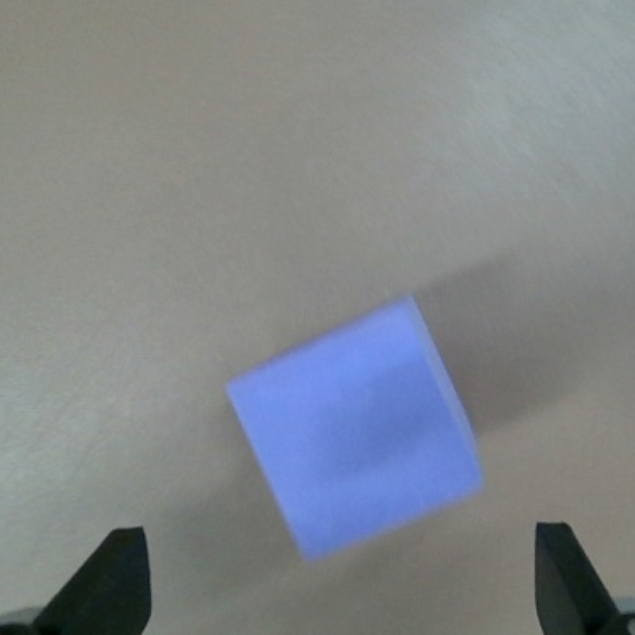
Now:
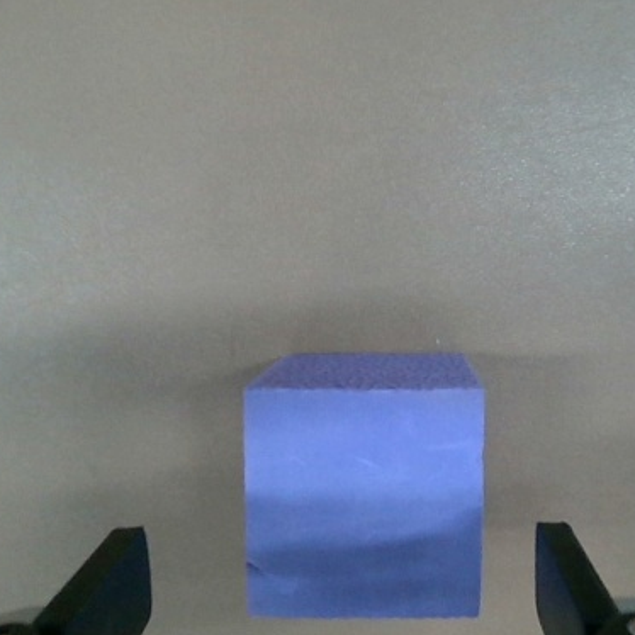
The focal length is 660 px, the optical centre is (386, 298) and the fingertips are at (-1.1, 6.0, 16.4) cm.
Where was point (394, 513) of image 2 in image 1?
[380, 430]
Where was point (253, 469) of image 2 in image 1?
[257, 443]
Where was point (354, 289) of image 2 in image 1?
[302, 281]
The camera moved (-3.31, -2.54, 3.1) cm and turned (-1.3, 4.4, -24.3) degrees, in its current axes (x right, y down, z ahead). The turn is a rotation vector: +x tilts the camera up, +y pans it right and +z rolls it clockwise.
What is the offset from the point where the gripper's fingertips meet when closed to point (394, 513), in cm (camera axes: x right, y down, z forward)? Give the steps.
In image 1: (380, 430)
Lens distortion: small
With the camera's turn undone = (380, 430) rotated by (1.3, -4.4, 24.3) degrees = (280, 391)
Disparity in y = 391 - 513 = -122 px
Pixels from centre = 391 - 298 = 93 px
Depth = (focal length × move down - pixels from centre × move ahead) / disparity = (660 × (-2.54) - 93 × 3.1) / (-122) = (-1676.4 - 288.3) / (-122) = -1964.7 / (-122) = 16.1 cm
Right of the camera = (x - centre x) × depth / focal length = (394 - 386) × 16.1 / 660 = 0.2 cm
Down from the camera = (y - centre y) × depth / focal length = (513 - 298) × 16.1 / 660 = 5.2 cm
Offset = (right, down, depth) - fingertips = (0.2, 5.2, 16.1) - (-1.1, 6.0, 16.4) = (1.3, -0.8, -0.3) cm
Would closing now pinch that exact spot? yes
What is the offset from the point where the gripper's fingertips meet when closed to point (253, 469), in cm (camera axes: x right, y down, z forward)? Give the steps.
In image 1: (257, 443)
Lens distortion: small
With the camera's turn undone = (257, 443) rotated by (1.3, -4.4, 24.3) degrees = (159, 353)
Disparity in y = 353 - 469 = -116 px
Pixels from centre = 353 - 298 = 55 px
Depth = (focal length × move down - pixels from centre × move ahead) / disparity = (660 × (-2.54) - 55 × 3.1) / (-116) = (-1676.4 - 170.5) / (-116) = -1846.9 / (-116) = 15.9 cm
Right of the camera = (x - centre x) × depth / focal length = (253 - 386) × 15.9 / 660 = -3.2 cm
Down from the camera = (y - centre y) × depth / focal length = (469 - 298) × 15.9 / 660 = 4.1 cm
Offset = (right, down, depth) - fingertips = (-3.2, 4.1, 15.9) - (-1.1, 6.0, 16.4) = (-2.1, -1.9, -0.5) cm
Would closing now pinch that exact spot? no
